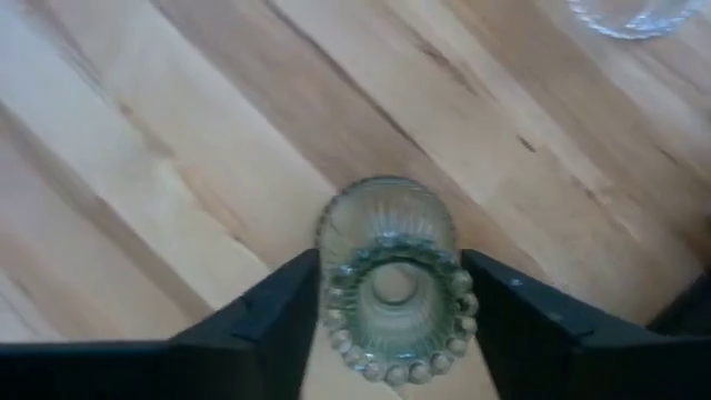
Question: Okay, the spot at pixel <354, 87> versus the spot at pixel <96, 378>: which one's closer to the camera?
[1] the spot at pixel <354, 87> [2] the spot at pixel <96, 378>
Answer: 2

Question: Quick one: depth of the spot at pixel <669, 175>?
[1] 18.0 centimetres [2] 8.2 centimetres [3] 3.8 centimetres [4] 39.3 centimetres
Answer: 1

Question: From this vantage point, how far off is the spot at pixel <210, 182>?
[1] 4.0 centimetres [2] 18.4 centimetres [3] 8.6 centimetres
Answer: 2

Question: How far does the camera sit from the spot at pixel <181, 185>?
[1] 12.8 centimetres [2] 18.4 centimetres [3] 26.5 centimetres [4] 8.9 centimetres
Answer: 2

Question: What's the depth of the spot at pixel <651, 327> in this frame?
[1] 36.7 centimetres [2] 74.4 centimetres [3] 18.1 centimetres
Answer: 3

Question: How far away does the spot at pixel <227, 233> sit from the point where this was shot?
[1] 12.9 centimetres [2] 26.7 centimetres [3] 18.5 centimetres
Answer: 3

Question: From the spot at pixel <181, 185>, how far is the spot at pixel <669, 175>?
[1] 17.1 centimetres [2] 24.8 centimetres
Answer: 2

